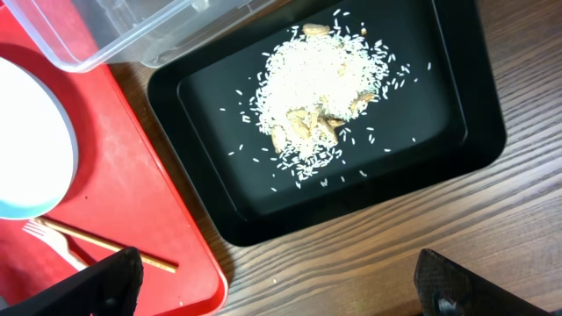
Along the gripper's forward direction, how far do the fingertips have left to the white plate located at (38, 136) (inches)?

roughly 8.5 in

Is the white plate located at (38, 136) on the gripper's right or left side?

left

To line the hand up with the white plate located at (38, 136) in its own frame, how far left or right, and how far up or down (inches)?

left by 10.4 in, down by 1.4 in

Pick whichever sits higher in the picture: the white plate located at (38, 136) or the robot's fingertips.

the white plate located at (38, 136)

